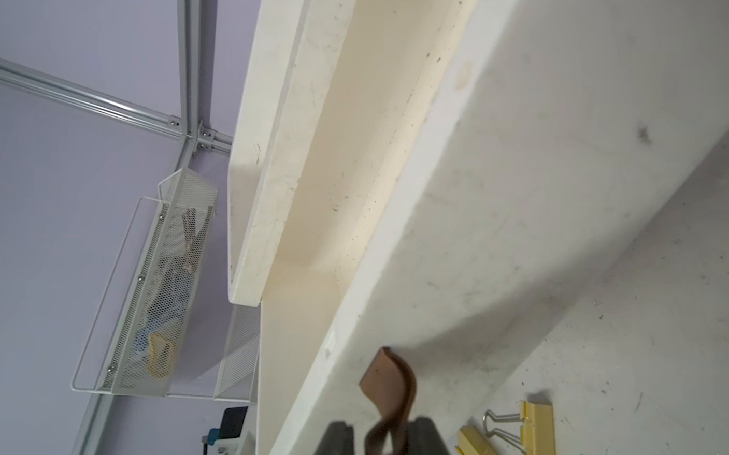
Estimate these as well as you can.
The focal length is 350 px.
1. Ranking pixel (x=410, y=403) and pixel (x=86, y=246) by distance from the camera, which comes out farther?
pixel (x=86, y=246)
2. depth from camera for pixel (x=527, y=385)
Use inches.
11.8
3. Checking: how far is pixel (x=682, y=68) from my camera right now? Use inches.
2.5
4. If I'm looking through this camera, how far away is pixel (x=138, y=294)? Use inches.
23.9
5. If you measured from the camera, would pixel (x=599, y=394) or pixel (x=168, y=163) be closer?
pixel (x=599, y=394)
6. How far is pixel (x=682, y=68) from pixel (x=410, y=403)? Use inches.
3.5
